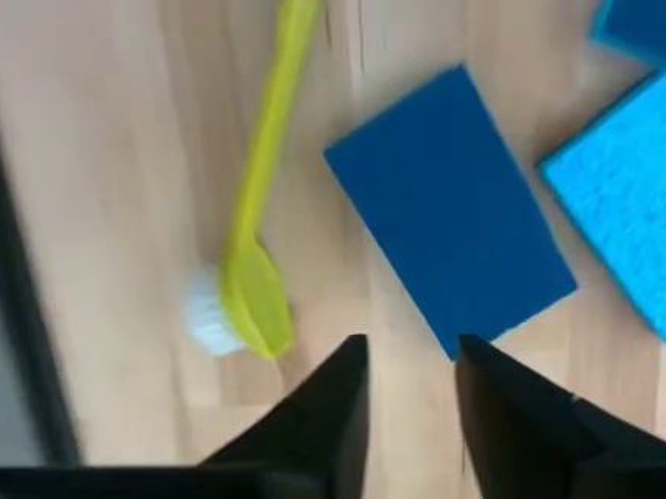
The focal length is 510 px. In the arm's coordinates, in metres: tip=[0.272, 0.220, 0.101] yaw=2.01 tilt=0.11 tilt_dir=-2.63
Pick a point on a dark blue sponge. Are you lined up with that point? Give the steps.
Dark blue sponge: at (448, 209)
Spot straight below the gripper: (403, 261)
Gap right in the image ~ 0.017 m
Gap up in the image ~ 0.021 m
Image right, in the arm's axes = (cos(yaw), sin(yaw)) = (cos(2.01), sin(2.01)) = (-0.425, 0.905)
Image up, in the arm's axes = (-sin(yaw), cos(yaw)) = (-0.905, -0.425)
Move = gap right * image right + gap up * image up = 0.017 * (-0.425, 0.905) + 0.021 * (-0.905, -0.425) = (-0.026, 0.006) m
Goal = tip + move = (0.272, 0.220) + (-0.026, 0.006) = (0.246, 0.226) m
Length of the move = sqrt((-0.026)**2 + 0.006**2) = 0.027 m
Lined up (within 0.02 m)? 0.027 >= 0.02, so no
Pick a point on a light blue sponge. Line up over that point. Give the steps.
Light blue sponge: at (665, 202)
Spot straight below the gripper: (403, 261)
Gap right in the image ~ 0.107 m
Gap up in the image ~ 0.024 m
Image right, in the arm's axes = (cos(yaw), sin(yaw)) = (cos(2.01), sin(2.01)) = (-0.425, 0.905)
Image up, in the arm's axes = (-sin(yaw), cos(yaw)) = (-0.905, -0.425)
Move = gap right * image right + gap up * image up = 0.107 * (-0.425, 0.905) + 0.024 * (-0.905, -0.425) = (-0.067, 0.087) m
Goal = tip + move = (0.272, 0.220) + (-0.067, 0.087) = (0.205, 0.307) m
Length of the move = sqrt((-0.067)**2 + 0.087**2) = 0.110 m
Lined up before the move (within 0.02 m)? 0.110 >= 0.02, so no
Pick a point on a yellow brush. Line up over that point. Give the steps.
Yellow brush: at (254, 292)
Spot straight below the gripper: (403, 261)
Gap right in the image ~ -0.058 m
Gap up in the image ~ -0.010 m
Image right, in the arm's axes = (cos(yaw), sin(yaw)) = (cos(2.01), sin(2.01)) = (-0.425, 0.905)
Image up, in the arm's axes = (-sin(yaw), cos(yaw)) = (-0.905, -0.425)
Move = gap right * image right + gap up * image up = -0.058 * (-0.425, 0.905) + (-0.010) * (-0.905, -0.425) = (0.034, -0.048) m
Goal = tip + move = (0.272, 0.220) + (0.034, -0.048) = (0.306, 0.172) m
Length of the move = sqrt(0.034**2 + (-0.048)**2) = 0.059 m
Lined up before the move (within 0.02 m)? 0.059 >= 0.02, so no
